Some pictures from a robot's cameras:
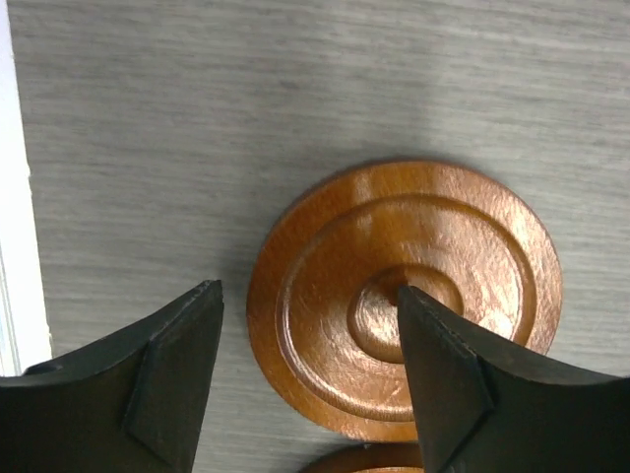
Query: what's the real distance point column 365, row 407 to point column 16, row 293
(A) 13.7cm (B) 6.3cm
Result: (A) 13.7cm
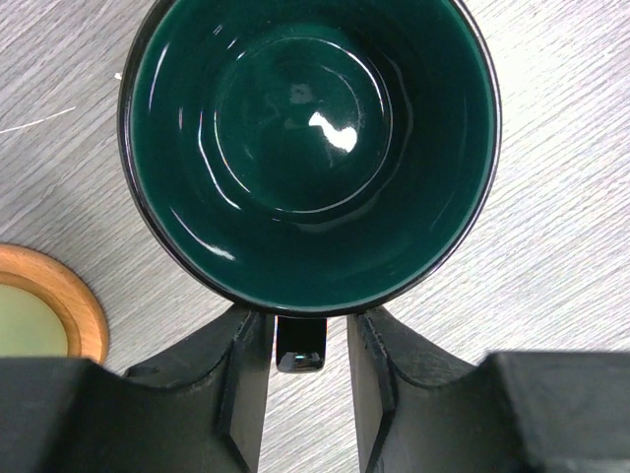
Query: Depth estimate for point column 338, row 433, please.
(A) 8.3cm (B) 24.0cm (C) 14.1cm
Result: (B) 24.0cm
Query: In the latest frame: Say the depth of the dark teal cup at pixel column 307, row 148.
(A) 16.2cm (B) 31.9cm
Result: (A) 16.2cm
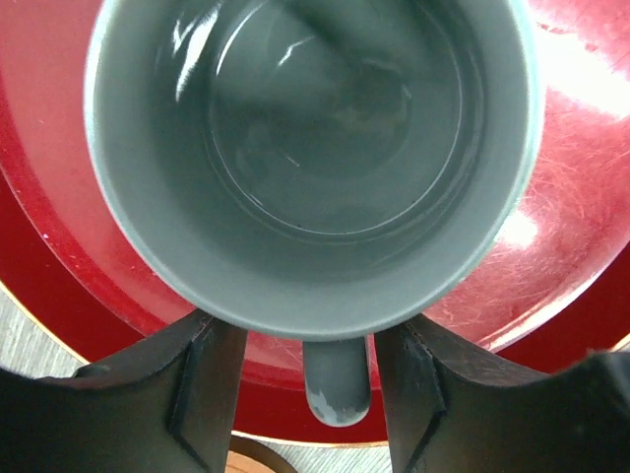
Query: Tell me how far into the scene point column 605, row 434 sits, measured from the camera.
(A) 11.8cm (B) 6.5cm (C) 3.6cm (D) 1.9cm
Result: (C) 3.6cm
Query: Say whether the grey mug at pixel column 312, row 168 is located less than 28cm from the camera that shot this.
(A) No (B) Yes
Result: (B) Yes
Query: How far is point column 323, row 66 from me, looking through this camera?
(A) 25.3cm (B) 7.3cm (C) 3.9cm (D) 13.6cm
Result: (D) 13.6cm
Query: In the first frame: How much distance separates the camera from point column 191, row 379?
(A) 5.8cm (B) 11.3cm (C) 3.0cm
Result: (B) 11.3cm
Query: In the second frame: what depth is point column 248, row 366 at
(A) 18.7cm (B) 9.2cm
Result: (B) 9.2cm
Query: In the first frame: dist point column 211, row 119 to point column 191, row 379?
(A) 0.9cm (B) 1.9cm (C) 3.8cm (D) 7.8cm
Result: (D) 7.8cm
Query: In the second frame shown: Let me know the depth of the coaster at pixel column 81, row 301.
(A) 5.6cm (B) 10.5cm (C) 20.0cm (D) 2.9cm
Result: (C) 20.0cm
